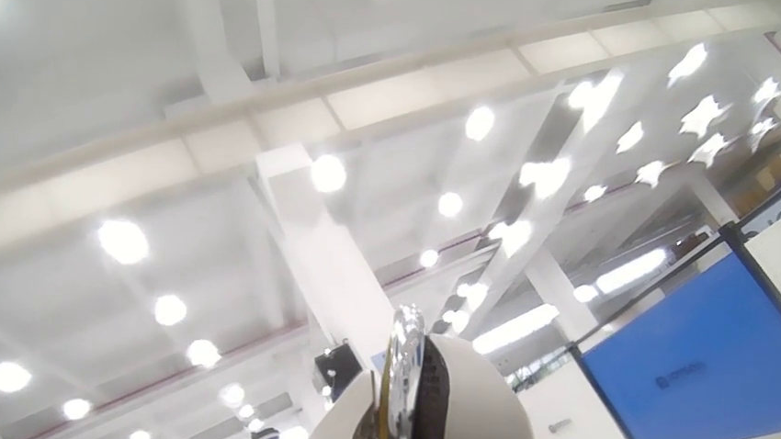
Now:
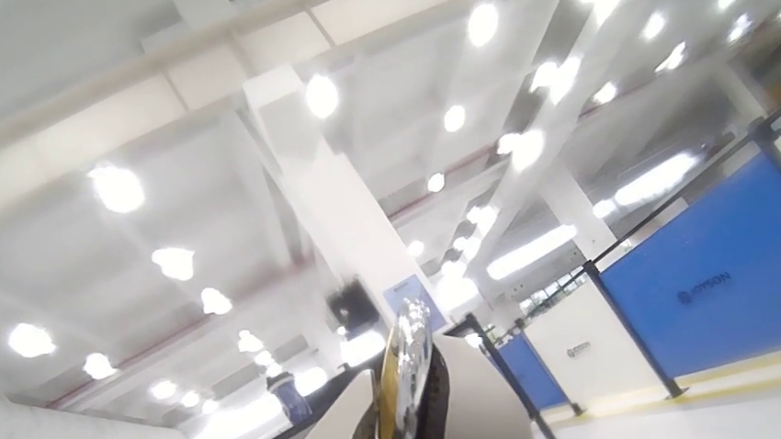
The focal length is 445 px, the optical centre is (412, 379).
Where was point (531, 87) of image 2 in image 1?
[521, 182]
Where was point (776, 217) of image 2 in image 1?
[747, 311]
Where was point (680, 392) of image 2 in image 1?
out of view
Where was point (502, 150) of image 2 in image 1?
[492, 235]
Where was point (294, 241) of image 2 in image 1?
[289, 303]
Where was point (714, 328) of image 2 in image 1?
[691, 412]
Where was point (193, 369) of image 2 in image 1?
[172, 419]
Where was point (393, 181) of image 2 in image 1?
[389, 254]
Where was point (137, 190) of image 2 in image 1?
[142, 244]
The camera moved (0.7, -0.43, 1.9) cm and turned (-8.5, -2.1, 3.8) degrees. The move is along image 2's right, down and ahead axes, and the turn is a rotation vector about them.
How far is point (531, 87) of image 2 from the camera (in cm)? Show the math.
In image 1: (521, 182)
Lens distortion: small
With the camera's turn undone = (521, 182) rotated by (8.5, 2.1, -3.8) degrees = (532, 86)
Disparity in x = 532 - 531 = 1 px, too small to triangulate
Estimated depth ≈ 621.6 cm
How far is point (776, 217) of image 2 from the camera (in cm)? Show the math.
In image 1: (747, 311)
Lens distortion: too large to triangulate
Estimated depth ≈ 198.6 cm
